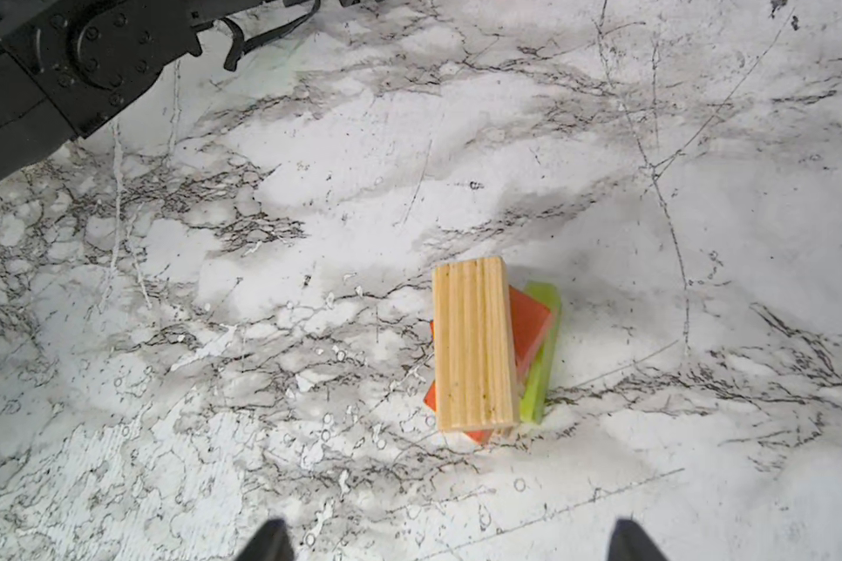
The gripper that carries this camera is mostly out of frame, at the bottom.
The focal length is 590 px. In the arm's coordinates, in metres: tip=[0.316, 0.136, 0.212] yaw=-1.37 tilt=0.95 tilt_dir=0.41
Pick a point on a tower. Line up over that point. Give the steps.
Tower: pixel (472, 344)
Going straight down, the gripper lands at: (568, 537)
Offset right in the image ≈ -0.021 m
Offset up in the image ≈ 0.061 m
Image right, in the arm's axes = (cos(yaw), sin(yaw)) = (cos(-1.37), sin(-1.37)) = (0.199, -0.980)
Image up, in the arm's axes = (-sin(yaw), cos(yaw)) = (0.980, 0.199)
Move = offset right × image right + offset up × image up = -0.021 × (0.199, -0.980) + 0.061 × (0.980, 0.199) = (0.056, 0.033) m
Target = tip + move = (0.316, 0.136) + (0.056, 0.033) = (0.372, 0.169) m
Length of the move = √(0.056² + 0.033²) = 0.065 m
Already lined up (within 0.02 m)? 0.065 ≥ 0.02, so no
